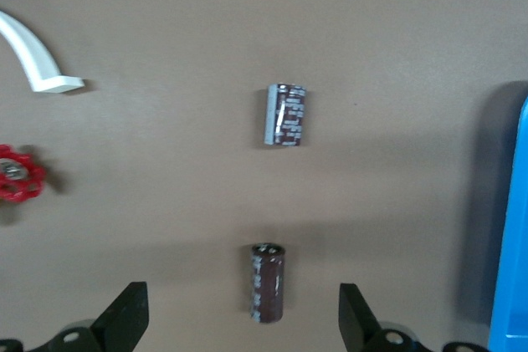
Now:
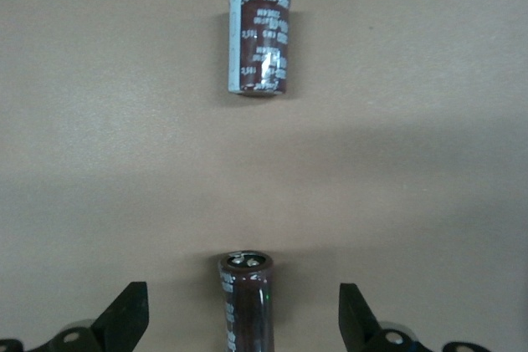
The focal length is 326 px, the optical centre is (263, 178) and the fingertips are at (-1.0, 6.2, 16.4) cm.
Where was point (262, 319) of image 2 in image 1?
[277, 287]
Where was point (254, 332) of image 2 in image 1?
[272, 294]
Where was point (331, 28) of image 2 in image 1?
[330, 104]
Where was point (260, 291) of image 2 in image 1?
[277, 268]
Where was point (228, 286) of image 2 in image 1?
[257, 265]
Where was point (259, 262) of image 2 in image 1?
[277, 250]
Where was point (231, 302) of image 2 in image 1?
[258, 274]
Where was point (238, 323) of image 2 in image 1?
[262, 289]
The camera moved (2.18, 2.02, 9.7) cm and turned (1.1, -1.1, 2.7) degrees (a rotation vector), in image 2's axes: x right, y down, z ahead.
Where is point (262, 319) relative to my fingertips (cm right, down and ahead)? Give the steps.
Same point in image 1: (277, 287)
Lens distortion: small
Corrected for the turn = (277, 287) rotated by (-1.1, 1.1, -2.7) degrees = (289, 293)
Parallax in x = 289 - 262 = 27 px
Pixels from centre = 289 - 263 = 26 px
Depth = (focal length * move right - pixels from centre * move ahead) / parallax = (326 * 2.18 - 26 * 9.7) / 27 = (710.68 - 252.2) / 27 = 458.48 / 27 = 17.0 cm
Right of the camera = (x - centre x) * depth / focal length = (262 - 263) * 17.0 / 326 = -0.1 cm
Down from the camera = (y - centre y) * depth / focal length = (319 - 178) * 17.0 / 326 = 7.4 cm
From the fingertips = (right, down, depth) - fingertips = (-0.1, 7.4, 17.0) - (-1.0, 6.2, 16.4) = (0.9, 1.2, 0.6) cm
Is that point where the fingertips would close? maybe
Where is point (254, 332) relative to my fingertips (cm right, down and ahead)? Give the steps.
Same point in image 1: (272, 294)
Lens distortion: small
Corrected for the turn = (272, 294) rotated by (-1.1, 1.1, -2.7) degrees = (284, 300)
Parallax in y = 300 - 332 = -32 px
Pixels from centre = 300 - 178 = 122 px
Depth = (focal length * move down - pixels from centre * move ahead) / parallax = (326 * 2.02 - 122 * 9.7) / (-32) = (658.52 - 1183.4) / (-32) = -524.88 / (-32) = 16.4 cm
Right of the camera = (x - centre x) * depth / focal length = (254 - 263) * 16.4 / 326 = -0.5 cm
Down from the camera = (y - centre y) * depth / focal length = (332 - 178) * 16.4 / 326 = 7.7 cm
From the fingertips = (right, down, depth) - fingertips = (-0.5, 7.7, 16.4) - (-1.0, 6.2, 16.4) = (0.5, 1.5, 0.0) cm
Is that point where the fingertips would close? maybe
